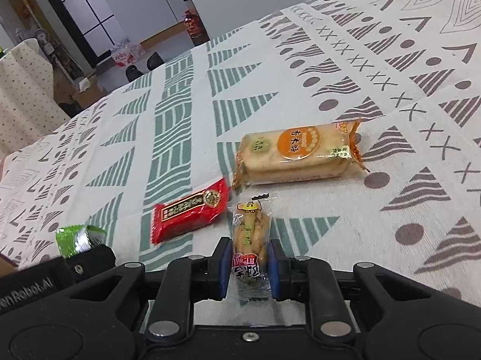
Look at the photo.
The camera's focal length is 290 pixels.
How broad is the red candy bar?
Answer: about 1 in
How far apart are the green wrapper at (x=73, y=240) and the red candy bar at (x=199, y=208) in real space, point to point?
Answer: about 4 in
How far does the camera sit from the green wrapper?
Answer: about 7 in
